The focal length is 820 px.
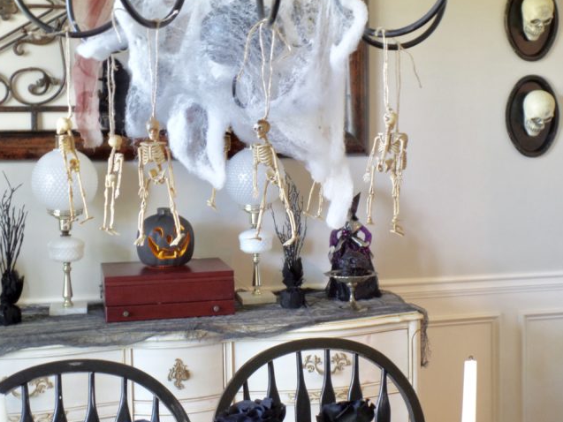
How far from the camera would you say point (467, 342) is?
286 centimetres

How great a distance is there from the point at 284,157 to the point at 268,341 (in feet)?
2.18

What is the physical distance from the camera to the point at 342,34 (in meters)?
1.31

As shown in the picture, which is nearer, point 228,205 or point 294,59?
point 294,59

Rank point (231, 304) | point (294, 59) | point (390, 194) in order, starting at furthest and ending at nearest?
point (390, 194) > point (231, 304) > point (294, 59)

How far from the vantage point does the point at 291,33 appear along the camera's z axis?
146cm

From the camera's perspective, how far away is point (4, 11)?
243cm

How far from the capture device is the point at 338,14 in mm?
1288

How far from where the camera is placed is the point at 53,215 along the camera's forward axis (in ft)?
7.75

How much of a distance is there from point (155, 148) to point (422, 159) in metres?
1.73

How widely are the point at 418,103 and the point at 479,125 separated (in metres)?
0.24

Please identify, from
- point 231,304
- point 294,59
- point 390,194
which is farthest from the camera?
point 390,194

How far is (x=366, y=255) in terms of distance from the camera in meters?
2.43

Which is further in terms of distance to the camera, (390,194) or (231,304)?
(390,194)

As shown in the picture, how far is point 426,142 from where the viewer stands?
9.06 feet

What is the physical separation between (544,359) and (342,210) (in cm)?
120

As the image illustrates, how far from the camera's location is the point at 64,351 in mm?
2150

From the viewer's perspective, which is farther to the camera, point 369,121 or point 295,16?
point 369,121

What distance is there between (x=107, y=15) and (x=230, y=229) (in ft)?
2.49

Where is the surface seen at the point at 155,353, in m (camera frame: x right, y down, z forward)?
(-0.34, 0.38, 2.19)

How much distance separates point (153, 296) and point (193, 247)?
0.23 meters

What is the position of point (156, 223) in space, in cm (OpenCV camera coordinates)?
(-36, 4, 236)

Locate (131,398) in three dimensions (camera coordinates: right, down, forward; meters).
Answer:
(-0.41, 0.51, 2.22)
